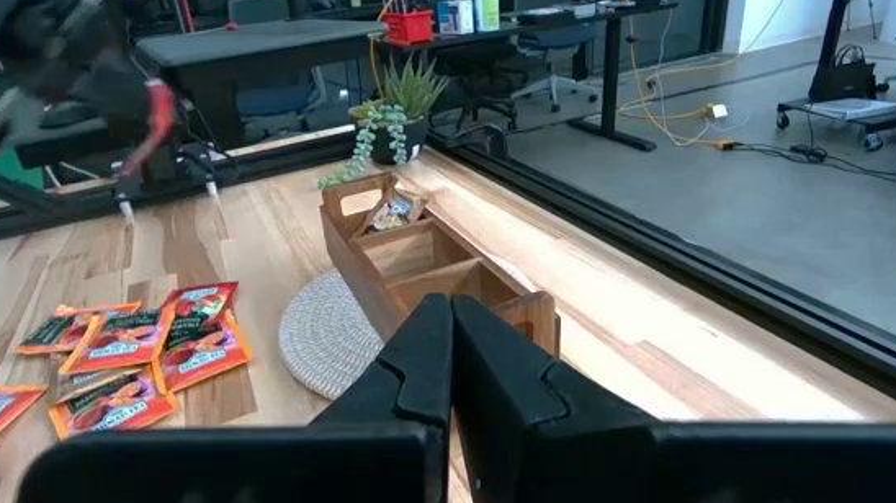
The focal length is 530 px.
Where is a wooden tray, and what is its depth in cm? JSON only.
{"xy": [401, 263], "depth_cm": 41.6}
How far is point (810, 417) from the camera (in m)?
0.280
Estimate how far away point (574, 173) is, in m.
2.884
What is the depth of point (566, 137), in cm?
342.1
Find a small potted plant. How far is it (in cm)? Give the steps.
Pixel: (389, 118)
Edge pixels: (351, 113), (423, 144)
Span in pixels = √((423 - 351)² + (144 - 113)²) = 78 px
Physical span ≈ 10.7 cm
Distance from the camera = focal length × physical span / span in pixels = 530 × 10.7 / 78 = 72.7 cm
